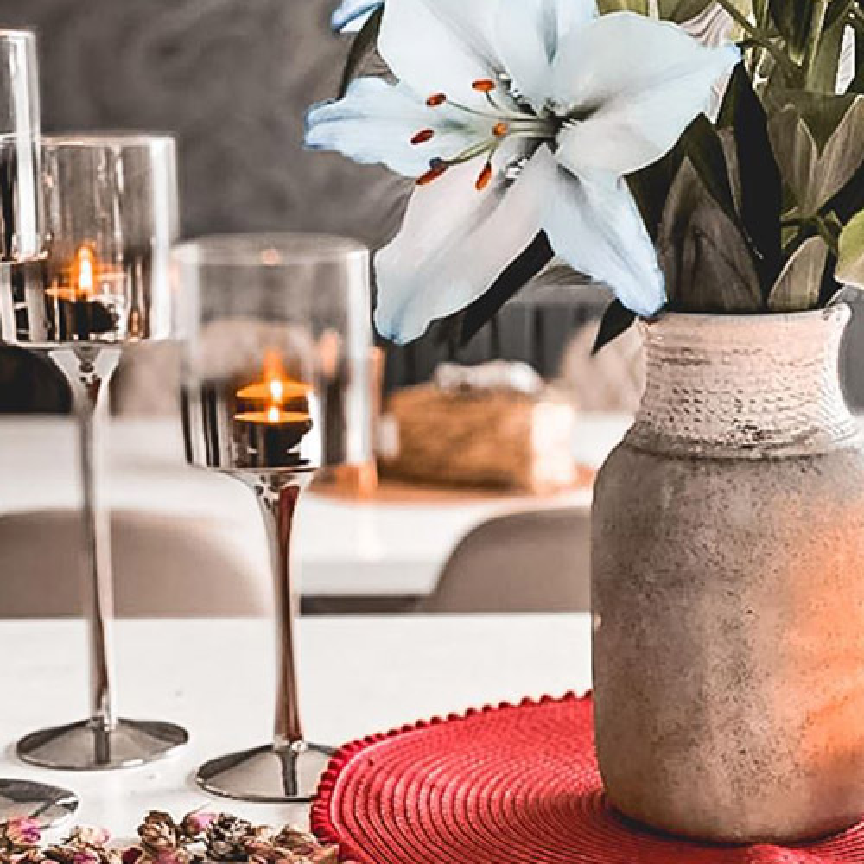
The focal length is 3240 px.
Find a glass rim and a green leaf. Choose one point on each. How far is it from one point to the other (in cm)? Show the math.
Glass rim: at (268, 249), depth ~ 149.1 cm
Green leaf: at (756, 173), depth ~ 127.5 cm
Gap across the image ~ 20.4 cm
Depth gap = 149.1 - 127.5 = 21.6 cm
Total distance = sqrt(gap across the image**2 + depth gap**2) = sqrt(20.4**2 + 21.6**2) = 29.7 cm
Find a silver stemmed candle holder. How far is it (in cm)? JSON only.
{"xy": [273, 427], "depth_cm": 144.3}
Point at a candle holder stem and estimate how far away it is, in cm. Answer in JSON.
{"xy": [101, 723], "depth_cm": 157.7}
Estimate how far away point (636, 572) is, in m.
1.343
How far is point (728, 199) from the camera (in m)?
1.279
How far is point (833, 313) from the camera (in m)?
1.337
